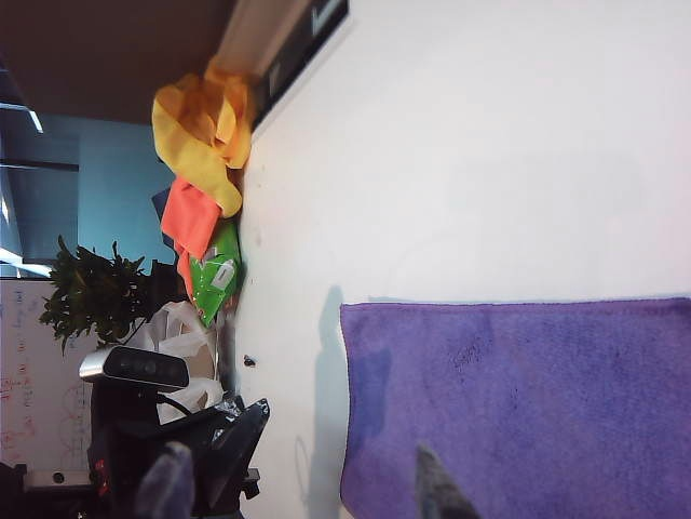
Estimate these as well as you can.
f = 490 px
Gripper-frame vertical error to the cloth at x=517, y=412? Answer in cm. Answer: 9.5 down
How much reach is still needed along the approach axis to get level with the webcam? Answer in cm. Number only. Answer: 18.8
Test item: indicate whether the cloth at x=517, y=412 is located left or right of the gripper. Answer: right
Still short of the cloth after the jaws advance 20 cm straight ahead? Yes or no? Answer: no
